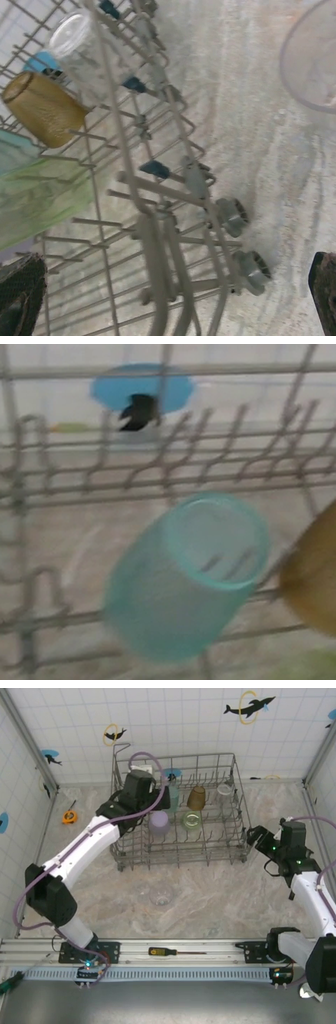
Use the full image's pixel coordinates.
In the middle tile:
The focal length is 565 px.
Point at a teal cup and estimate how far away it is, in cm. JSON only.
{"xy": [184, 572], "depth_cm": 26.6}
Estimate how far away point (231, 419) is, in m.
0.530
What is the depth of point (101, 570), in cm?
42.2
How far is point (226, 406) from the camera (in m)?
0.518
